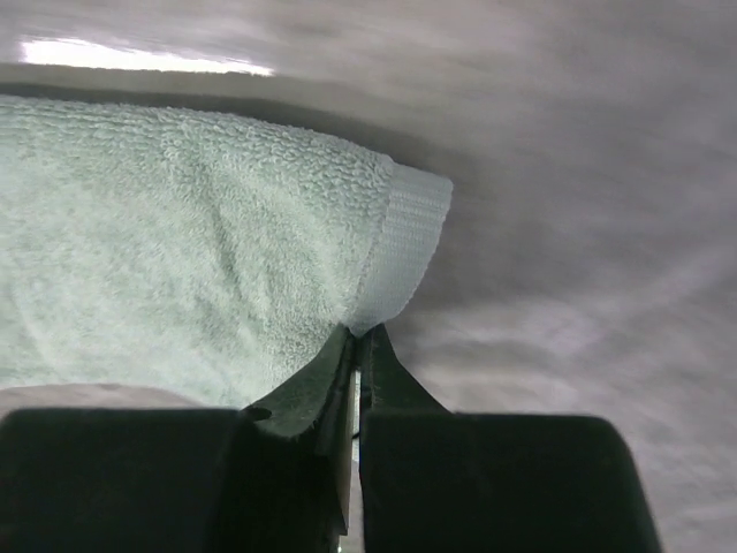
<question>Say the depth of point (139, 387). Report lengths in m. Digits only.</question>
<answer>0.200</answer>
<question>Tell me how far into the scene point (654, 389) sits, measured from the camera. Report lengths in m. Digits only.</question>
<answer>0.175</answer>
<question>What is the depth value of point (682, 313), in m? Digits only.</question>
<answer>0.146</answer>
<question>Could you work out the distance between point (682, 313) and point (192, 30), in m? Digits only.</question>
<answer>0.162</answer>
